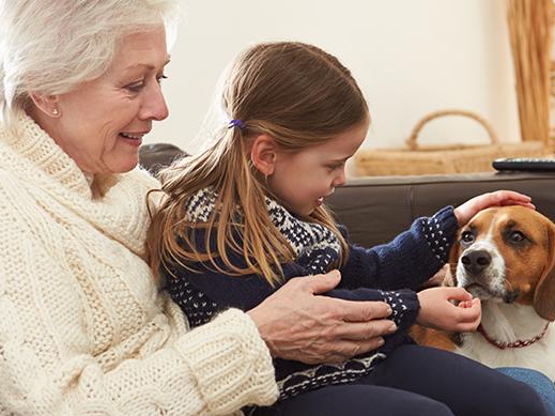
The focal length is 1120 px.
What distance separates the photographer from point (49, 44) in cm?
140

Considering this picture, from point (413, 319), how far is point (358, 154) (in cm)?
217

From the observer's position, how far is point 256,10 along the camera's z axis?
3347mm

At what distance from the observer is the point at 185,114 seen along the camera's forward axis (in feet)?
10.0

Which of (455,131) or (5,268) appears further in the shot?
(455,131)

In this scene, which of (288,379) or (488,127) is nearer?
(288,379)

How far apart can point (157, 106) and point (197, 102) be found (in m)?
1.61

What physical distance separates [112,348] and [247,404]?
182 mm

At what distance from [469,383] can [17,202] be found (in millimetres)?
626

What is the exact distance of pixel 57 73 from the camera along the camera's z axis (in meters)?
1.41

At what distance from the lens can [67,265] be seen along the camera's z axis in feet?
4.50

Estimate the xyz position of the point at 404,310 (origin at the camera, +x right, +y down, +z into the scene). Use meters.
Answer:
(0.17, 0.14, 1.51)

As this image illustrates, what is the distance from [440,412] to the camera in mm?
1341

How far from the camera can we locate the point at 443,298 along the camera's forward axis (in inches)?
61.4

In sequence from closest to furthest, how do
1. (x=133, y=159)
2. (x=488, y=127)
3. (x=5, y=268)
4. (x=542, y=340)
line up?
(x=5, y=268)
(x=133, y=159)
(x=542, y=340)
(x=488, y=127)

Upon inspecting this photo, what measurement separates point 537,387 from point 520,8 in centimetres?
335

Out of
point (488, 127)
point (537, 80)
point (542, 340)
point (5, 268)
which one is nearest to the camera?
point (5, 268)

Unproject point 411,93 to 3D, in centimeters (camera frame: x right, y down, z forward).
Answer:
(51, -43, 422)

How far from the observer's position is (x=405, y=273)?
1.76 metres

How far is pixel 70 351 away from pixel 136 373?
0.27ft

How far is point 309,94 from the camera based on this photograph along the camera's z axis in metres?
1.53

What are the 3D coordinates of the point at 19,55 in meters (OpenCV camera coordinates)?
(-0.32, -0.19, 1.41)

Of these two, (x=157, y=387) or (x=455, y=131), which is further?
(x=455, y=131)
